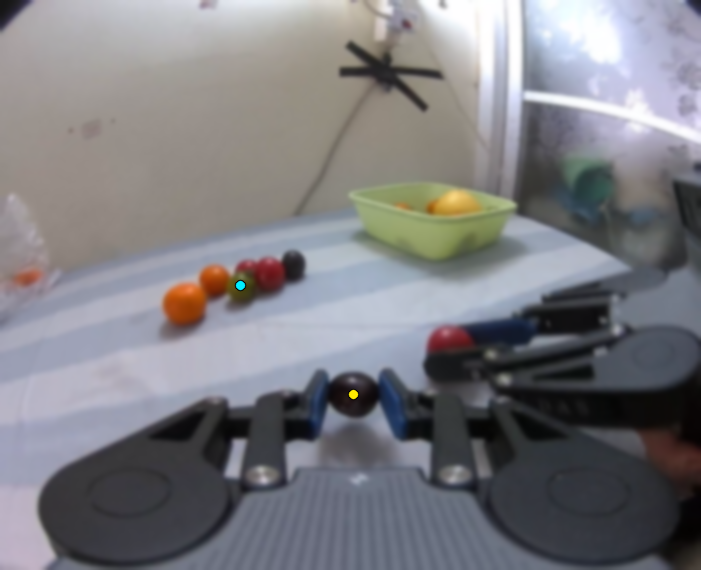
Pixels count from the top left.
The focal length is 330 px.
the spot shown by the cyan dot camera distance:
264 millimeters
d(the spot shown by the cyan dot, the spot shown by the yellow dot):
169 millimeters
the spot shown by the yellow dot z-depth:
136 millimeters
